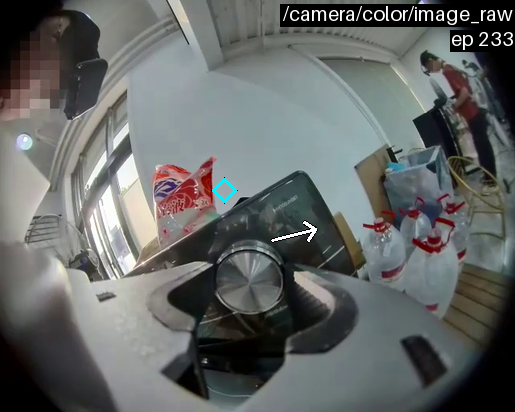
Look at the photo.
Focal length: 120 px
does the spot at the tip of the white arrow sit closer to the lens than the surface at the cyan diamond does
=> yes
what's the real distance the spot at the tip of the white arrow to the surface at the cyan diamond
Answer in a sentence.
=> The 3D distance between the spot at the tip of the white arrow and the surface at the cyan diamond comes to 81.9 cm.
